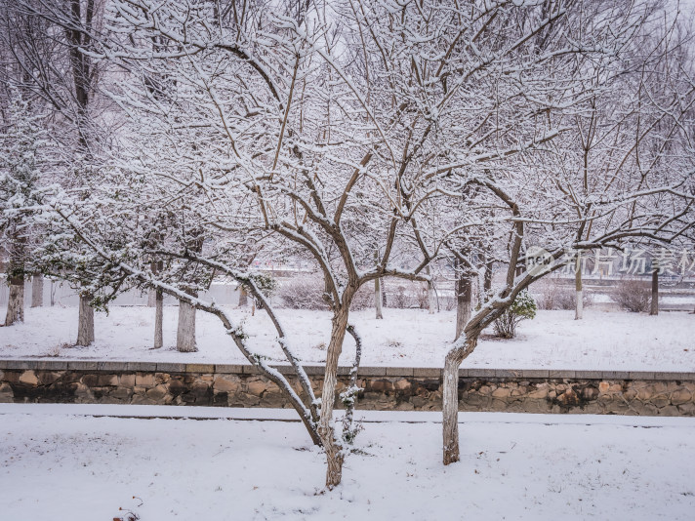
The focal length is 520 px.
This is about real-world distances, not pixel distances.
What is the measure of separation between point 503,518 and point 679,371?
16.0 ft

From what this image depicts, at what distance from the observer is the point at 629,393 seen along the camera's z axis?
8061 mm

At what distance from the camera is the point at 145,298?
82.0 feet

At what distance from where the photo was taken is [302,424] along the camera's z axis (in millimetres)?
7341

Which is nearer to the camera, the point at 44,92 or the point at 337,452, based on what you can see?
the point at 337,452

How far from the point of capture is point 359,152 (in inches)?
247

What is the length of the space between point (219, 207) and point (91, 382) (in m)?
4.32

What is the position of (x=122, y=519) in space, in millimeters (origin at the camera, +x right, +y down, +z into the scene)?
(-1933, 2228, 4518)

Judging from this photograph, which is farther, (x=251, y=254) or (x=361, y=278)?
(x=251, y=254)

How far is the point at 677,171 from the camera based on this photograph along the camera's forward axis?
271 inches

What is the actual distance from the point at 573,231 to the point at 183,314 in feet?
25.1

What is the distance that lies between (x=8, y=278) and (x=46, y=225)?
3143mm

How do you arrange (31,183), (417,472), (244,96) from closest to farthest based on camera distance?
(244,96), (417,472), (31,183)

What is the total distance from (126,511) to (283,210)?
3496 mm

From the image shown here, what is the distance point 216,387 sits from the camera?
809 cm

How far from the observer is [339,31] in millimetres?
6060

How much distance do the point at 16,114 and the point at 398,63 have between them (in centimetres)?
721

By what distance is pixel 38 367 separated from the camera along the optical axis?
7.97 m

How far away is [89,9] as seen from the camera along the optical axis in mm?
10430

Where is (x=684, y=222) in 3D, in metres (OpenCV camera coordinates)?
(3.39, -0.38, 5.25)

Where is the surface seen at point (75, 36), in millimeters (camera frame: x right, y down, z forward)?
(-5471, -4509, 10588)

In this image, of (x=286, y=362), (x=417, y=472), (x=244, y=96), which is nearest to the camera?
(x=244, y=96)
